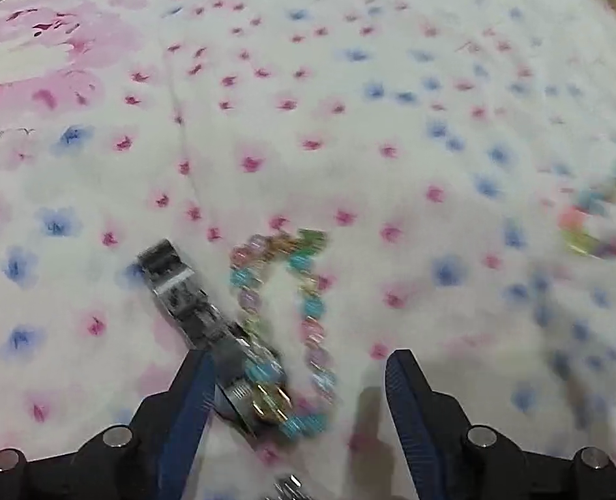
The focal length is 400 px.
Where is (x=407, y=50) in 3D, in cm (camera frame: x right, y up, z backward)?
(5.9, 11.8, -21.3)

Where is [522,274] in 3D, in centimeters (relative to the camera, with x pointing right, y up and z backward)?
(9.3, -1.0, -15.6)

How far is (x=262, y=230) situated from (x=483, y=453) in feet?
0.378

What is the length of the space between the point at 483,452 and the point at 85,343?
131mm

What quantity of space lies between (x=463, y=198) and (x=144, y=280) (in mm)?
137

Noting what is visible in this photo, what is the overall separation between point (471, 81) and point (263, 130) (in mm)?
130

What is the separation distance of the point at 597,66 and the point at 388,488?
37.2cm

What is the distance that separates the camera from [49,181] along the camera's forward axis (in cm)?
14.5

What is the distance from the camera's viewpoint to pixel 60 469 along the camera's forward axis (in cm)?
6.4

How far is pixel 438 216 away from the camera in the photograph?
163 mm

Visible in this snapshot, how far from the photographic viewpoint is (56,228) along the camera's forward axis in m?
0.139

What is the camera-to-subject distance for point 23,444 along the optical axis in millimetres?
103

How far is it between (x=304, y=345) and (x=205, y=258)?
0.166 feet

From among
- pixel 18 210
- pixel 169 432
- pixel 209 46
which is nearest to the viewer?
pixel 169 432

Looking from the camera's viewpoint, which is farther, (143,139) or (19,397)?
(143,139)

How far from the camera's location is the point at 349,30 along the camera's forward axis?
215 millimetres

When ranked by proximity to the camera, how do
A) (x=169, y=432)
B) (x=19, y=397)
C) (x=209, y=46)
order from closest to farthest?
(x=169, y=432) → (x=19, y=397) → (x=209, y=46)

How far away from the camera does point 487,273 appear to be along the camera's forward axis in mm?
155

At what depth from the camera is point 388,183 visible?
0.546 feet

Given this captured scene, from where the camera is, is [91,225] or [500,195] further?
[500,195]

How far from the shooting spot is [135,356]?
134 mm

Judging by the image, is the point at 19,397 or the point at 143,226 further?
the point at 143,226

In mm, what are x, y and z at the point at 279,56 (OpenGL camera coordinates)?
(-15, 104, -199)
